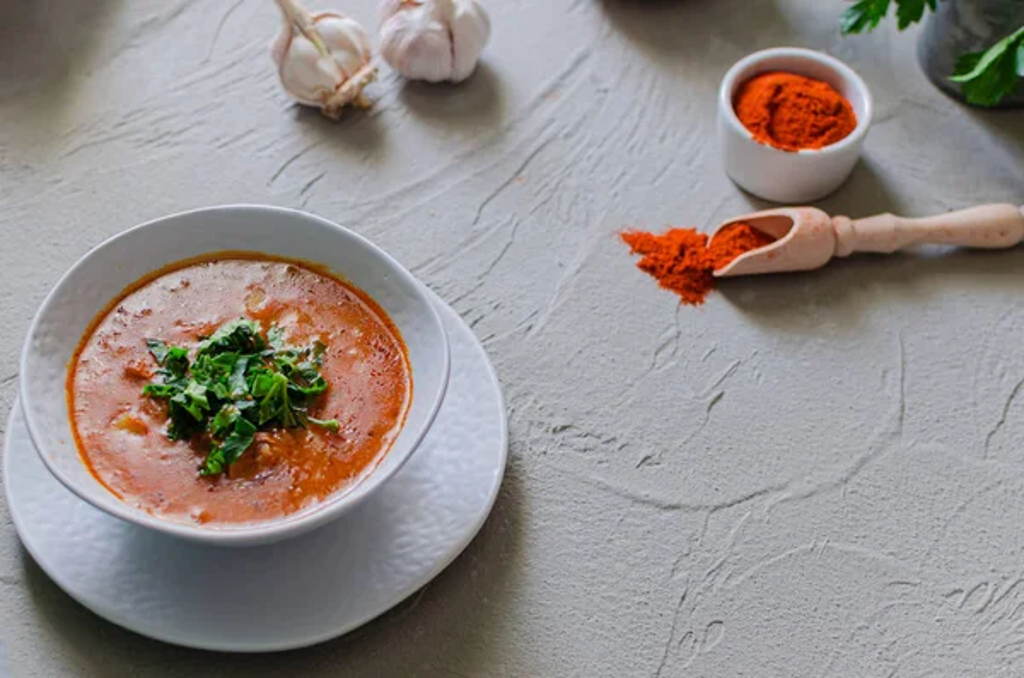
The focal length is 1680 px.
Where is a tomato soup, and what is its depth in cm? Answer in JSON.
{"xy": [272, 448], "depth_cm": 59.6}
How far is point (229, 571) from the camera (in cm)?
60.6
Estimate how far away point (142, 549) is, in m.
0.61
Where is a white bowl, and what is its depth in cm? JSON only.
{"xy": [195, 243], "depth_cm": 64.8}
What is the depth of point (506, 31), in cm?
86.2
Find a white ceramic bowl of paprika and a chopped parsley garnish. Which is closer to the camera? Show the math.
White ceramic bowl of paprika: at (791, 164), depth ~ 75.6 cm
Chopped parsley garnish: at (238, 388), depth ~ 60.6 cm
Depths: 60.6 < 75.6
Closer: chopped parsley garnish
